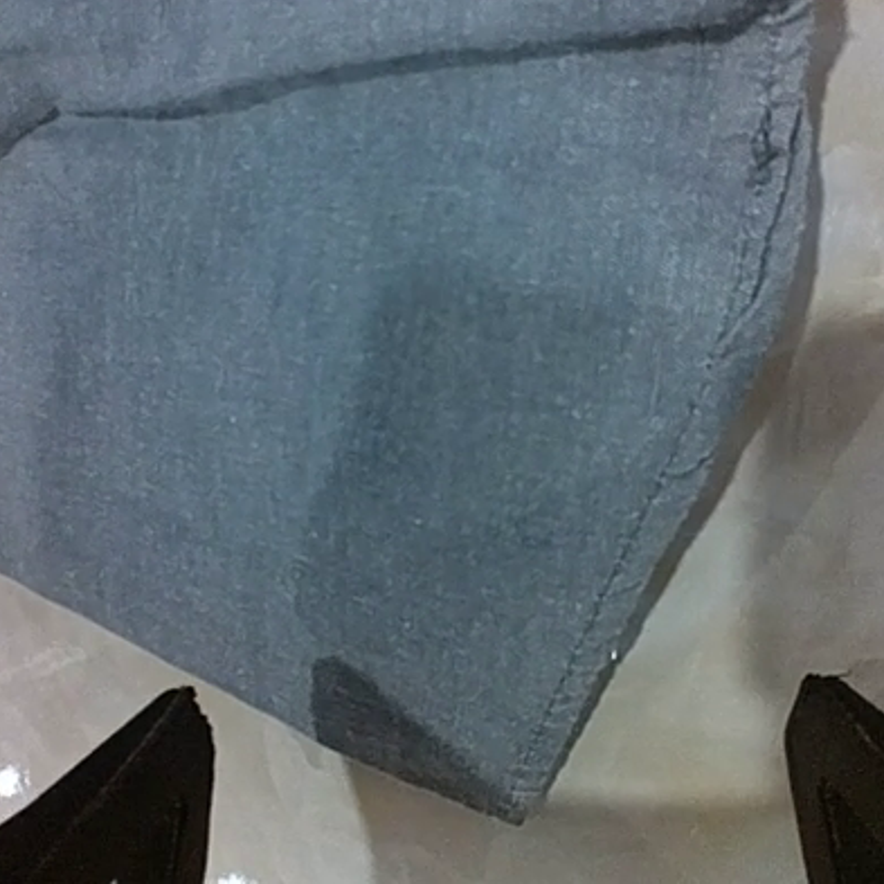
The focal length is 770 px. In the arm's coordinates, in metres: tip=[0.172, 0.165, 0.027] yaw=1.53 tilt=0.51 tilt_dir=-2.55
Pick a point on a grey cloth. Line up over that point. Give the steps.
Grey cloth: at (286, 192)
Spot straight below the gripper: (538, 678)
Offset right in the image ≈ -0.040 m
Offset up in the image ≈ 0.076 m
Image right, in the arm's axes = (cos(yaw), sin(yaw)) = (cos(1.53), sin(1.53)) = (0.041, 0.999)
Image up, in the arm's axes = (-sin(yaw), cos(yaw)) = (-0.999, 0.041)
Move = offset right * image right + offset up * image up = -0.040 * (0.041, 0.999) + 0.076 * (-0.999, 0.041) = (-0.078, -0.037) m
New position = tip + move = (0.172, 0.165) + (-0.078, -0.037) = (0.094, 0.128) m
Length of the move = sqrt((-0.078)^2 + (-0.037)^2) = 0.086 m
Lined up before the move (within 0.02 m)? 0.086 >= 0.02, so no
